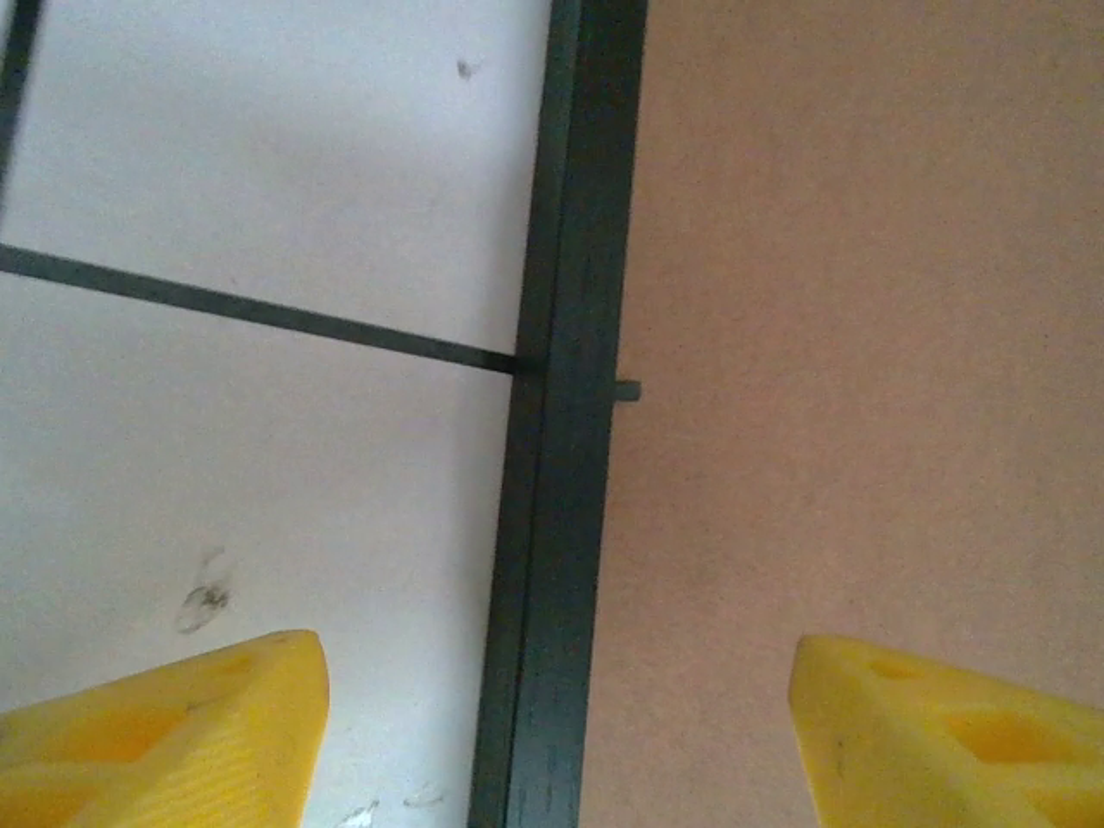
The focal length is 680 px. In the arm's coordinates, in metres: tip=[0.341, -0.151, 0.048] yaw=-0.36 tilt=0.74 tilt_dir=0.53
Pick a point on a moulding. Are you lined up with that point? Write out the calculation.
Moulding: pixel (561, 520)
Where the gripper would land, going straight down: (455, 616)
Gap right in the image ~ 0.017 m
Gap up in the image ~ 0.018 m
Image right, in the arm's axes = (cos(yaw), sin(yaw)) = (cos(-0.36), sin(-0.36)) = (0.936, -0.352)
Image up, in the arm's axes = (-sin(yaw), cos(yaw)) = (0.352, 0.936)
Move = gap right * image right + gap up * image up = 0.017 * (0.936, -0.352) + 0.018 * (0.352, 0.936) = (0.022, 0.011) m
Target = tip + move = (0.341, -0.151) + (0.022, 0.011) = (0.363, -0.140) m
Distance to move = sqrt(0.022**2 + 0.011**2) = 0.025 m
Lined up (within 0.02 m)? 0.025 >= 0.02, so no
